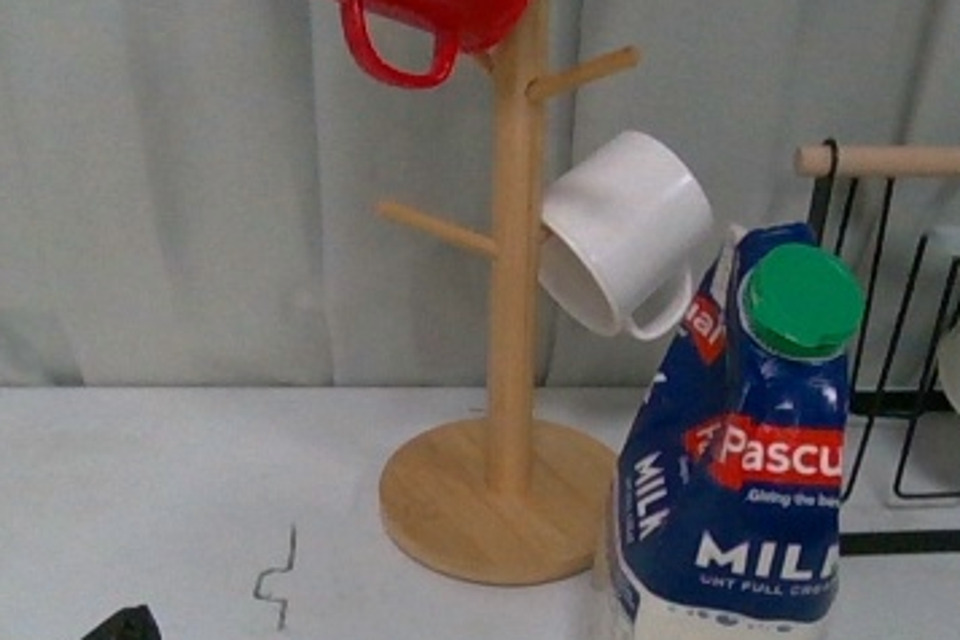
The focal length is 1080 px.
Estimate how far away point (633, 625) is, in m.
0.332
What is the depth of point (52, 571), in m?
0.492
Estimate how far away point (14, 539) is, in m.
0.510
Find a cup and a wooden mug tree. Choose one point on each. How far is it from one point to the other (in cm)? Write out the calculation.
Cup: at (630, 213), depth ≈ 46.3 cm
Wooden mug tree: at (493, 498), depth ≈ 51.9 cm
Gap across the image ≈ 14.1 cm
Depth gap = 51.9 − 46.3 = 5.6 cm
Distance = √(gap across the image² + depth gap²) = √(14.1² + 5.6²) = 15.2 cm
